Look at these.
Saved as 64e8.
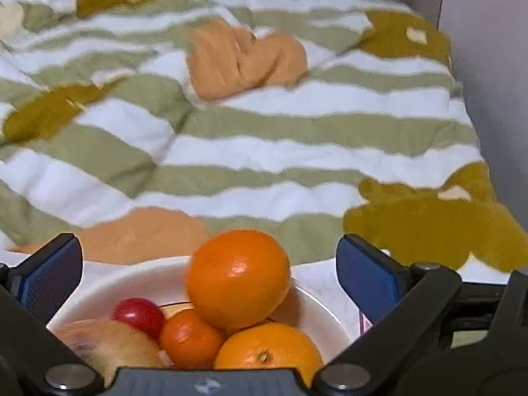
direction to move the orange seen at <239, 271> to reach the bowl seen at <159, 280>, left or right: left
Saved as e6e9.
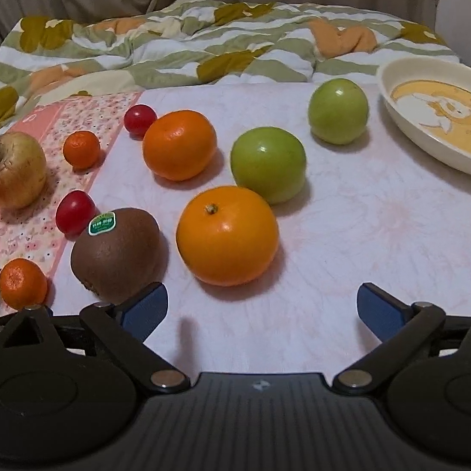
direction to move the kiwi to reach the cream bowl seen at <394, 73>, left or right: right
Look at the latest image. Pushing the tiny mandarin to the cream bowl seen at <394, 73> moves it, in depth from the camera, farther
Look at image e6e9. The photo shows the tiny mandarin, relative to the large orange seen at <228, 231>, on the left.
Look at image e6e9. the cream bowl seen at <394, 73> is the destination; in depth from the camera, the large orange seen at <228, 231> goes farther
